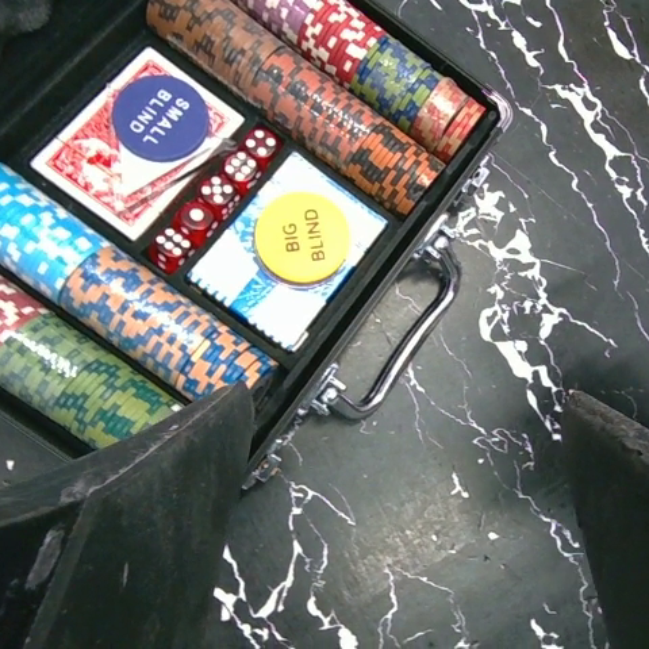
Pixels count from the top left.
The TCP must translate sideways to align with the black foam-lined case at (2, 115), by 0.20 m left.
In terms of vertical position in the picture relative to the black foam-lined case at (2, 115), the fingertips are further down.
